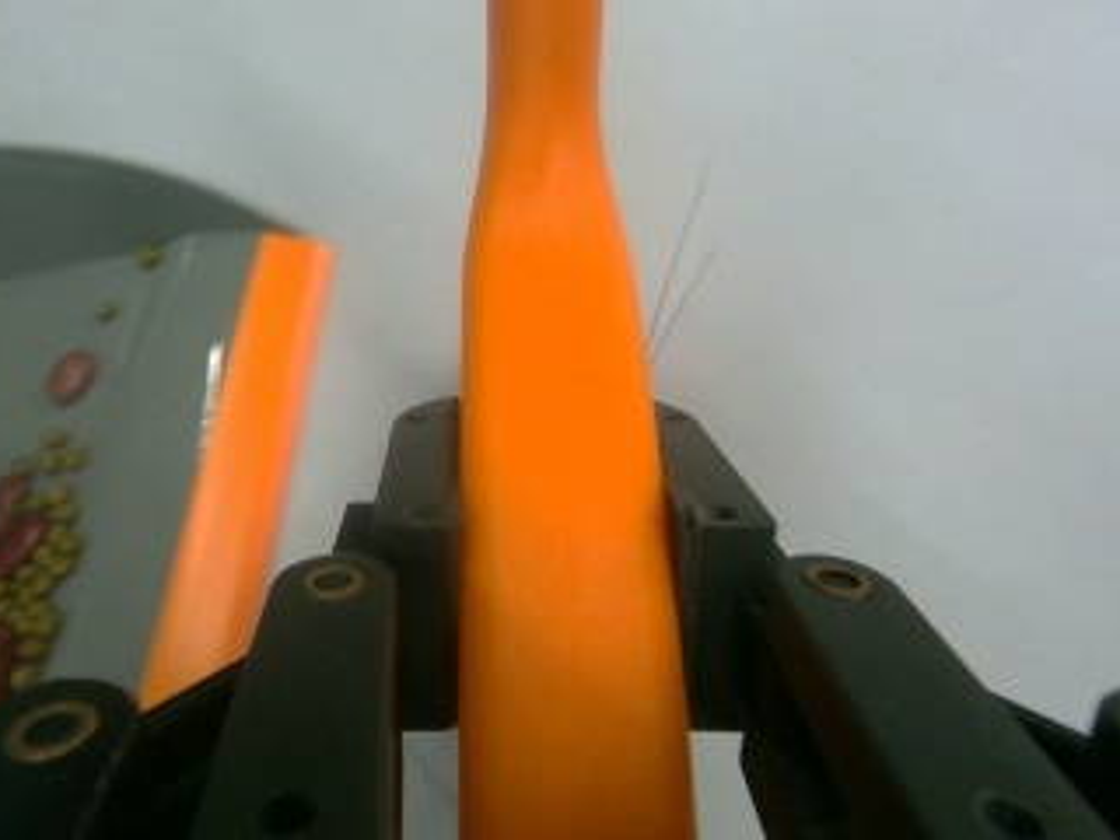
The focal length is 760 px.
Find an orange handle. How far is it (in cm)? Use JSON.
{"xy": [572, 670], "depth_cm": 7.5}
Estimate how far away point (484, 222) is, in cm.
10.4
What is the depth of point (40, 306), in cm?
17.8
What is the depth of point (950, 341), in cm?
16.3
